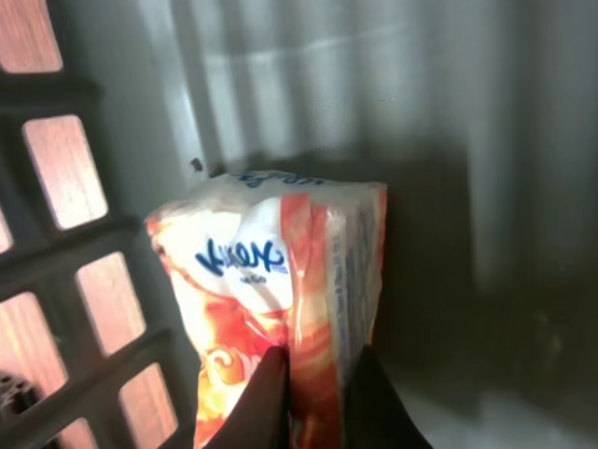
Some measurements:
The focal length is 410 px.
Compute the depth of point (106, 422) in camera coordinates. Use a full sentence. In camera coordinates, point (106, 422) has a depth of 107 mm.
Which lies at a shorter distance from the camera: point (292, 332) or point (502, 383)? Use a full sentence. Between point (292, 332) and point (502, 383), the lens is nearest to point (292, 332).
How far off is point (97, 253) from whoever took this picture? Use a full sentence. By my estimate, point (97, 253) is 105 mm from the camera.
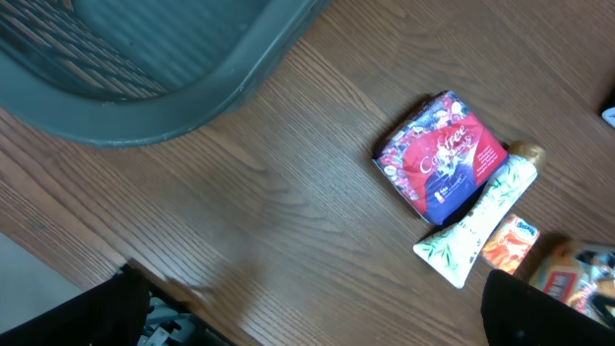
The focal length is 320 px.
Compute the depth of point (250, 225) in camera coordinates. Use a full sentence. In camera coordinates, point (250, 225) has a depth of 415 mm.
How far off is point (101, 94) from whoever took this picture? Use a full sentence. By my estimate, point (101, 94) is 217 mm from the camera.
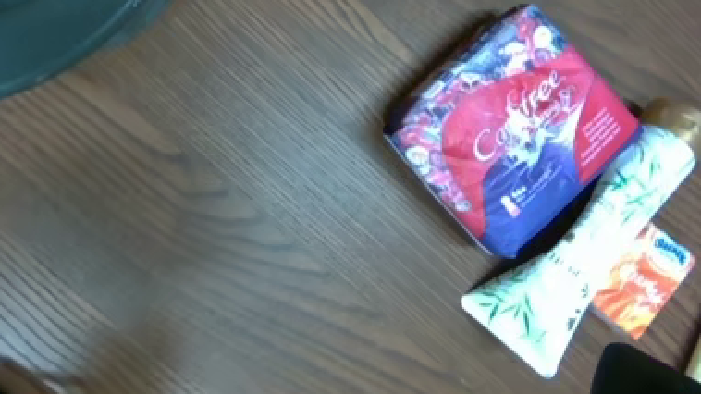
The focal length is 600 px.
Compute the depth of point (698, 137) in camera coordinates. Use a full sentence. In camera coordinates, point (698, 137) has a depth of 456 mm.
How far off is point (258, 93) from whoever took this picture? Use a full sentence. By my estimate, point (258, 93) is 410 mm from the camera.
